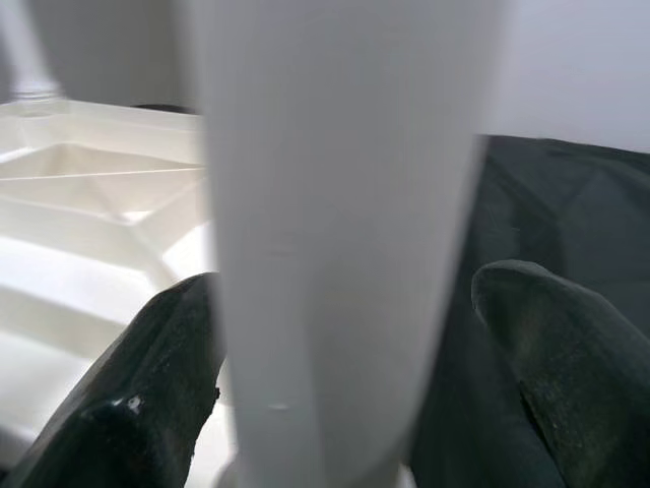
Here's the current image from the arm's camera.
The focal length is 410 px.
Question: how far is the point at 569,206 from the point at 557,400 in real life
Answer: 27.9 centimetres

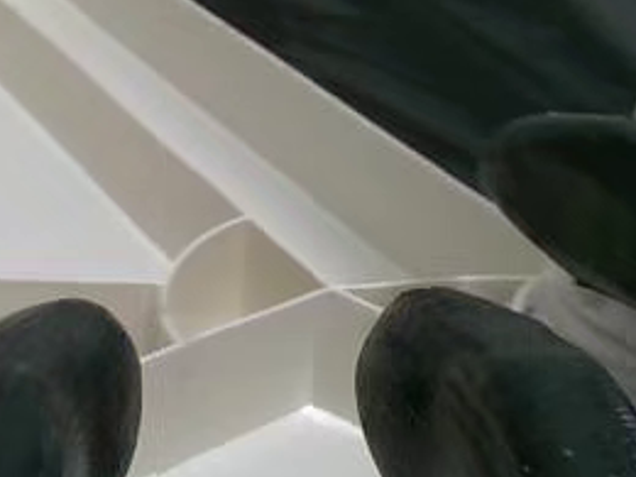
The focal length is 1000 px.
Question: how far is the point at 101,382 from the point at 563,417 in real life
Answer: 4.0 centimetres

